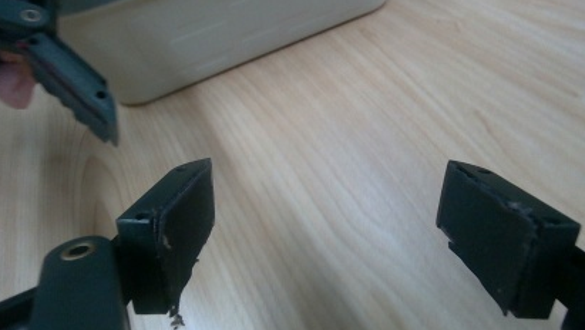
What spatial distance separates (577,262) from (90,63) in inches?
9.24

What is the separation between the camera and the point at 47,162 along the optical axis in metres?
0.207

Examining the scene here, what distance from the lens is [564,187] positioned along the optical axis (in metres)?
0.155

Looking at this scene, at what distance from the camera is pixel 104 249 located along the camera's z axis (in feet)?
0.201

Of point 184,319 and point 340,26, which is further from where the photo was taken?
point 340,26

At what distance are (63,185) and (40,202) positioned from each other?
15mm

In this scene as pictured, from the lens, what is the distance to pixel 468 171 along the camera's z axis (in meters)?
0.082

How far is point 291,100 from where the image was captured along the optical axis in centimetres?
21.4

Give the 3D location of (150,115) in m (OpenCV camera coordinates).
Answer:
(-0.102, -0.035, 0.222)

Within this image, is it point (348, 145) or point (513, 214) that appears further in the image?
point (348, 145)

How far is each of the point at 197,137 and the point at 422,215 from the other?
5.67 inches

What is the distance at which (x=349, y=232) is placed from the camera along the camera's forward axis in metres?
0.155

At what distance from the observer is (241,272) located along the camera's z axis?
0.492ft

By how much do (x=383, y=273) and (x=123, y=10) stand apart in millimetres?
196

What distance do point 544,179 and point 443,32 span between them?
13.9cm

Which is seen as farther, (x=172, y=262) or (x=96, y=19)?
(x=96, y=19)

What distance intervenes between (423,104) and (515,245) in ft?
0.484

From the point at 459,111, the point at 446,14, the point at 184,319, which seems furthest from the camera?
the point at 446,14

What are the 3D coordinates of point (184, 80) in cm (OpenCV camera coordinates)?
(-7.9, -6.2, 22.6)

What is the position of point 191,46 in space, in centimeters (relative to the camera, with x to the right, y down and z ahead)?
(-6.8, -8.0, 20.9)

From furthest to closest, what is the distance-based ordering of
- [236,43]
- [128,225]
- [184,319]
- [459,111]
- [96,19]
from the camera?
[236,43] → [459,111] → [96,19] → [184,319] → [128,225]

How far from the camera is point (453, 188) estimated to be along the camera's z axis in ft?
0.284

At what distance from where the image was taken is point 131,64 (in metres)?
0.199
